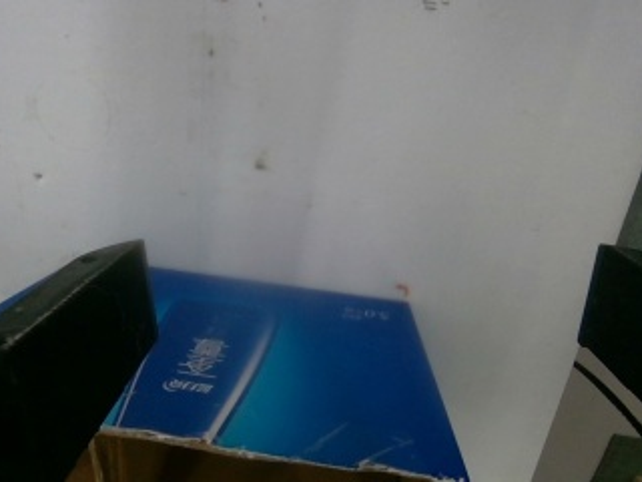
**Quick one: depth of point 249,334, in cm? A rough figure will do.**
Close to 25 centimetres.

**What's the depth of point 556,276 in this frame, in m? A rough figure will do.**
I'd say 0.32 metres.

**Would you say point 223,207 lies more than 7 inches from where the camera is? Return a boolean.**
True

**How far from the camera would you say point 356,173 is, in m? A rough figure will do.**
0.29 metres, roughly.

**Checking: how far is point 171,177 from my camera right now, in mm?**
The depth is 299 millimetres.

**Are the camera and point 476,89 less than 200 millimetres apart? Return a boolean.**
False

